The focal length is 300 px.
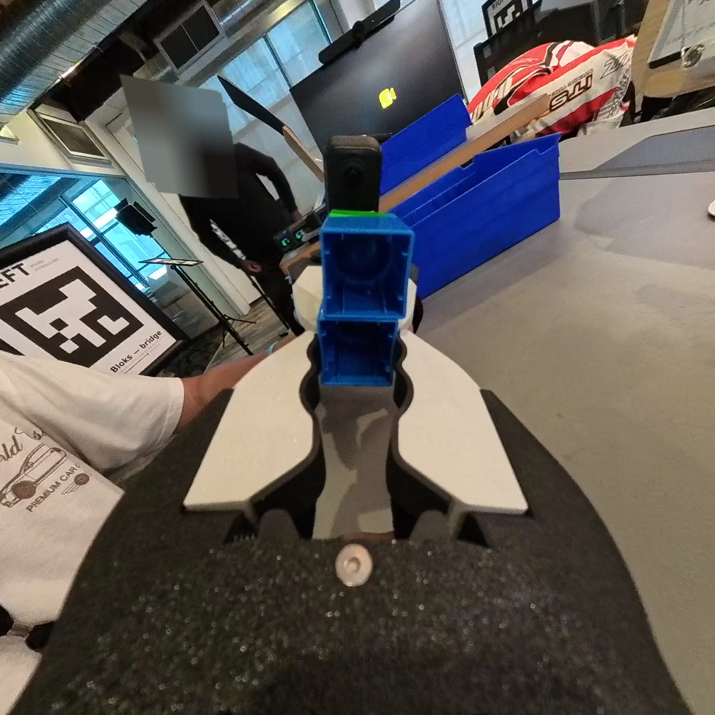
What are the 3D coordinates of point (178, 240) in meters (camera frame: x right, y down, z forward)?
(-2.630, -1.718, 4.399)

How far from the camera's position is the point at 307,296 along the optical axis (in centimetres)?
17.8

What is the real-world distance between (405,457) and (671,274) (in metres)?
0.32

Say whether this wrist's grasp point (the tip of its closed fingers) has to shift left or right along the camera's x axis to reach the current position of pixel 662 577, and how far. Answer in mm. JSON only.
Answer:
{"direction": "right", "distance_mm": 131}

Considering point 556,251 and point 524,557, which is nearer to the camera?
point 524,557

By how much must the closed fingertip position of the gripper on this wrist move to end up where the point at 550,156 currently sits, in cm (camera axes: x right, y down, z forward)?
(23.7, -23.7, 22.4)

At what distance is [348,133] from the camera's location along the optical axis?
3236 millimetres

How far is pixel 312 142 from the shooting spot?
400.0 cm

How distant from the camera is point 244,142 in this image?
13.793 ft

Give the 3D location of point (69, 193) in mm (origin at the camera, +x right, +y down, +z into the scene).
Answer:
(-3602, -2049, 3756)

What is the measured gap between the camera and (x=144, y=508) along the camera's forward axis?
6.1 centimetres

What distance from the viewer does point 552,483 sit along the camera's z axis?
66mm

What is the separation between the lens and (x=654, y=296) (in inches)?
9.46

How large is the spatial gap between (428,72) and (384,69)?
0.47 m

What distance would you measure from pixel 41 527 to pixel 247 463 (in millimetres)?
386

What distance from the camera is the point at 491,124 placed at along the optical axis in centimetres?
75.0

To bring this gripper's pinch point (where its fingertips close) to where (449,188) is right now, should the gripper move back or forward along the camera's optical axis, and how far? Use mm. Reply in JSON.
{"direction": "forward", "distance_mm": 412}

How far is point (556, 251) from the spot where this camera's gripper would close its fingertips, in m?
0.35

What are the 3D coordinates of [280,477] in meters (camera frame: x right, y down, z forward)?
(-0.017, 0.027, 0.067)

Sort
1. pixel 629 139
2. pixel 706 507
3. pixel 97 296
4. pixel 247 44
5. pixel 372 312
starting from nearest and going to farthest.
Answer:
pixel 372 312 < pixel 706 507 < pixel 629 139 < pixel 97 296 < pixel 247 44

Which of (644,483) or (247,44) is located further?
(247,44)

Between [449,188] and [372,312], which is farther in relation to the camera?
[449,188]

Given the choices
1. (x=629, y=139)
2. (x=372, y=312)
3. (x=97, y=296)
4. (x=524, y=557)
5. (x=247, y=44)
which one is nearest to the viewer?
(x=524, y=557)

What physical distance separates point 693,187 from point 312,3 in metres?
5.32

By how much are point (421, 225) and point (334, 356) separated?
0.32m

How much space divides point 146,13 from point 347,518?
15.773ft

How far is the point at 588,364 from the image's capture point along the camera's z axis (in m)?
0.23
